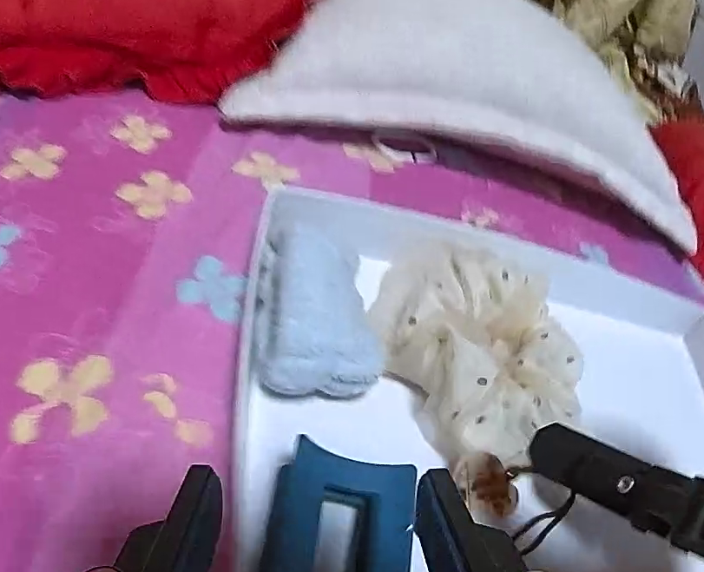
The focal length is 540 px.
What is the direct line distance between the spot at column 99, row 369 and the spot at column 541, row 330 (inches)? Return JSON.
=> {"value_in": 8.2}
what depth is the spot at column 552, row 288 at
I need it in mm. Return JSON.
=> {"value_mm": 326}
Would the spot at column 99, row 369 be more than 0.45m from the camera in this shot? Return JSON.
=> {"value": false}
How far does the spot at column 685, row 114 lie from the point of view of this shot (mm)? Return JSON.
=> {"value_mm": 911}
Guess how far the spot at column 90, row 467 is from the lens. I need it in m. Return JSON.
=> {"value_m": 0.175}
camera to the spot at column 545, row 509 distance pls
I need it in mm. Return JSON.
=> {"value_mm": 223}
